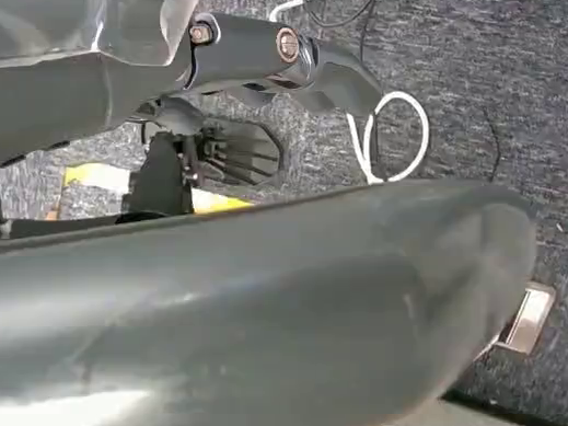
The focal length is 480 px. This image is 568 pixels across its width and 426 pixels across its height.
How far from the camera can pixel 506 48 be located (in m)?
0.609

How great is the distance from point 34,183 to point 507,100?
0.855 meters

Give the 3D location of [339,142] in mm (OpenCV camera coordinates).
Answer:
(81, -103, 712)

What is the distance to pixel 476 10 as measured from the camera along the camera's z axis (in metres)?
0.605

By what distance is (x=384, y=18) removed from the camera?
0.637 metres

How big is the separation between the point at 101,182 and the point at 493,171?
666mm

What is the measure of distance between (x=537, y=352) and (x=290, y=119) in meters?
0.510

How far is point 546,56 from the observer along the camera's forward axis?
0.600m

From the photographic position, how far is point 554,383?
2.432ft

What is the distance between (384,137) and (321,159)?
0.099 m

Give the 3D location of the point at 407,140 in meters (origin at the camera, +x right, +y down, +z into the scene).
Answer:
(0.172, -0.101, 0.683)

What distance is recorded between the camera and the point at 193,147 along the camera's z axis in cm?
73.9

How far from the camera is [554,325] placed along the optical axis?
710 millimetres

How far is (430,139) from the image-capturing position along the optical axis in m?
0.673

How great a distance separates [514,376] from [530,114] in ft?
1.324

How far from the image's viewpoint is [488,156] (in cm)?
65.8

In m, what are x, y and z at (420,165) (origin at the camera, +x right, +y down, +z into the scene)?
(0.193, -0.066, 0.689)

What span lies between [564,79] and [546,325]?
349mm
